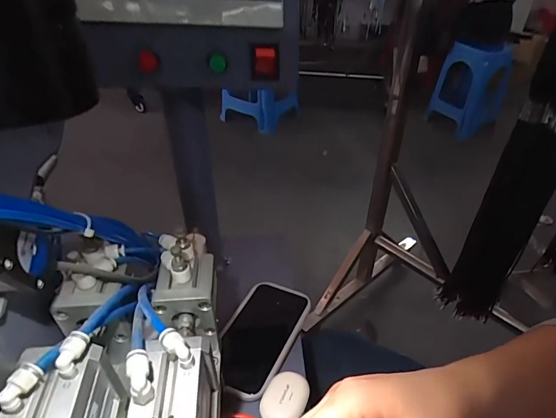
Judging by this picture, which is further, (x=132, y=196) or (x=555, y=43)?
(x=555, y=43)

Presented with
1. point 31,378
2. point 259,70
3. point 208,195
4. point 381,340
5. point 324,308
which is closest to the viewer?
point 31,378

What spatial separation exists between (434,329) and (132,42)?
1.287 meters

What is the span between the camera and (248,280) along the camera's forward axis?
1.358 meters

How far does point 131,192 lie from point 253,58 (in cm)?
25.6

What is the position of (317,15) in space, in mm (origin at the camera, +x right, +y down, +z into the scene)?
(216, -963, 2161)

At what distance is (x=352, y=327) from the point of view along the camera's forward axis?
1.311m

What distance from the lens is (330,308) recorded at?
120.2 centimetres

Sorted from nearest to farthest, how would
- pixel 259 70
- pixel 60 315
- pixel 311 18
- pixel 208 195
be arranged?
pixel 60 315 < pixel 259 70 < pixel 208 195 < pixel 311 18

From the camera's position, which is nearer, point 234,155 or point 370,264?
point 370,264

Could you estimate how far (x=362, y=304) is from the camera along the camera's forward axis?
1324 mm

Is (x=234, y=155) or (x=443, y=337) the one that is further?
(x=234, y=155)

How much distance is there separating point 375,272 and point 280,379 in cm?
104.1

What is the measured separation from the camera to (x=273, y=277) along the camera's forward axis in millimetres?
1388

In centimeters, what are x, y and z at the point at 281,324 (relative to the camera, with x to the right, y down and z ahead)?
(0.9, 23.1, 77.2)

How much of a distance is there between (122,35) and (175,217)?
260 mm

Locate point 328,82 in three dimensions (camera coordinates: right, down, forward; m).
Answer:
(0.317, -0.735, 2.474)

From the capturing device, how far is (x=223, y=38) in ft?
1.176

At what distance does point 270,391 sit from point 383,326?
103.3 centimetres

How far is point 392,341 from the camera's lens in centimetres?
132.1

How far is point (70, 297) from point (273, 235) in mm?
1092

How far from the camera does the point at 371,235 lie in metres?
1.149

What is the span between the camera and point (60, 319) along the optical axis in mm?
321
